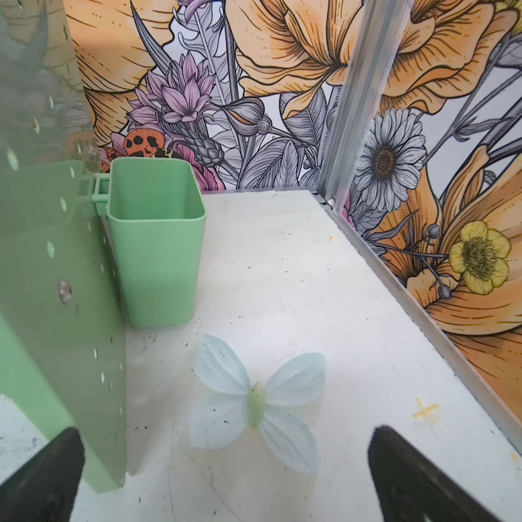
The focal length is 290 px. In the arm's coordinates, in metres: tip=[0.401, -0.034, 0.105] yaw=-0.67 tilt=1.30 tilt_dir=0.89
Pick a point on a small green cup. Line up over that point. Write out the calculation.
Small green cup: pixel (155, 244)
Spot straight below the gripper: (215, 517)
Offset right in the image: about -0.042 m
Offset up in the image: about 0.112 m
Image right, in the arm's axes = (cos(yaw), sin(yaw)) = (cos(-0.67), sin(-0.67)) = (0.784, -0.621)
Image up, in the arm's axes = (-sin(yaw), cos(yaw)) = (0.621, 0.784)
Move = offset right * image right + offset up * image up = -0.042 * (0.784, -0.621) + 0.112 * (0.621, 0.784) = (0.037, 0.114) m
Goal = tip + move = (0.401, -0.034) + (0.037, 0.114) = (0.438, 0.080) m
Distance to move = sqrt(0.037^2 + 0.114^2) = 0.120 m
Lined up before moving (within 0.02 m)? 0.120 >= 0.02, so no
